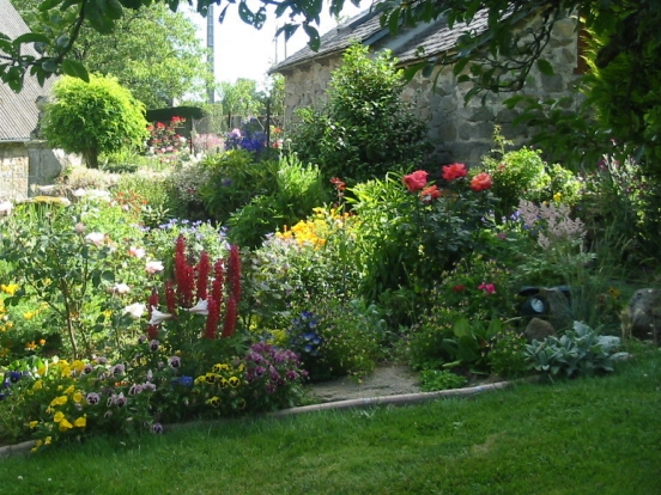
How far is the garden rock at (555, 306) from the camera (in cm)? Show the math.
Edge pixels: (546, 287), (559, 330)
Real size ≈ 30.7 cm
Apparent size = √((559 - 546)² + (330 - 287)²) = 45 px
Focal length ≈ 780 px
Distance from the camera = focal length × real size / apparent size = 780 × 30.7 / 45 = 532.1 cm
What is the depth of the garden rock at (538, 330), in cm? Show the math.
Edge pixels: (523, 332), (556, 332)
Real size ≈ 21.2 cm
Apparent size = 556 - 523 = 33 px
Distance from the camera = focal length × real size / apparent size = 780 × 21.2 / 33 = 501.1 cm
